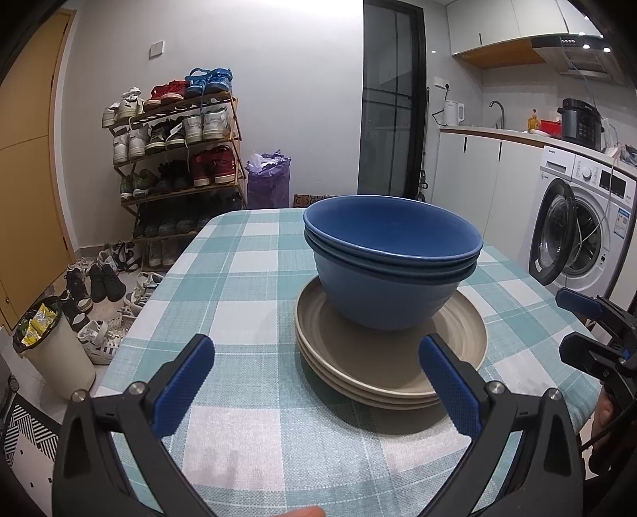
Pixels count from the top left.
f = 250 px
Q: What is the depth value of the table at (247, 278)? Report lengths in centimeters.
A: Approximately 34.7 centimeters
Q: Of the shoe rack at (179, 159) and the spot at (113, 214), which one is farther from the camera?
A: The spot at (113, 214)
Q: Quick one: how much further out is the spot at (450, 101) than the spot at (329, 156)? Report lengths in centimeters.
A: Approximately 27.7 centimeters
